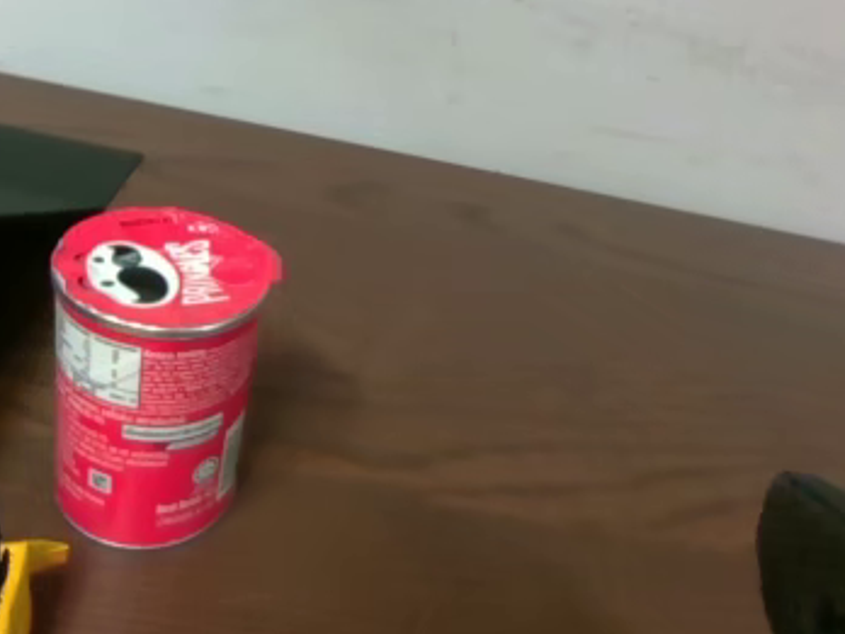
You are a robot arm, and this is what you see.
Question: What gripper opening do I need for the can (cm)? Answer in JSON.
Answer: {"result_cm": 6.1}

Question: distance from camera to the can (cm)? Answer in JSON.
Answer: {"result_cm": 23.8}

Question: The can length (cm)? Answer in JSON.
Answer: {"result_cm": 11.9}

